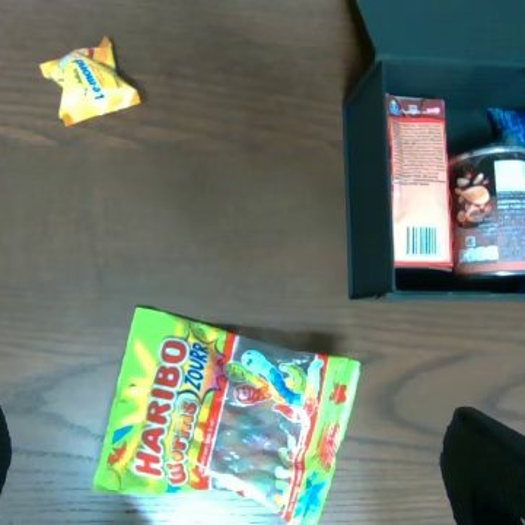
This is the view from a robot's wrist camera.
In the image, the sideways direction toward the teal box at [479, 53] for the gripper is right.
Since the teal box at [479, 53] won't move, the small yellow packet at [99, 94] must go to the right in the image to meet it.
